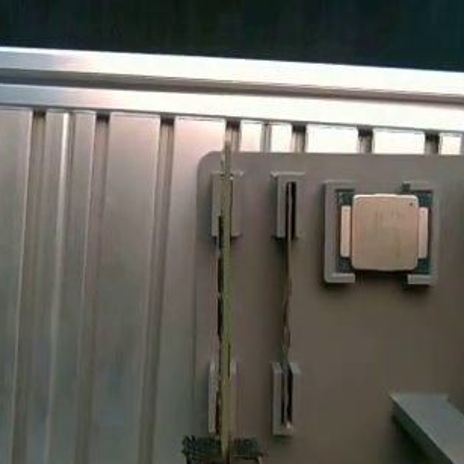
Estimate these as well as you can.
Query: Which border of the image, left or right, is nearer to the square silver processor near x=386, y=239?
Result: right
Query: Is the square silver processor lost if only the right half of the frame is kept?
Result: no
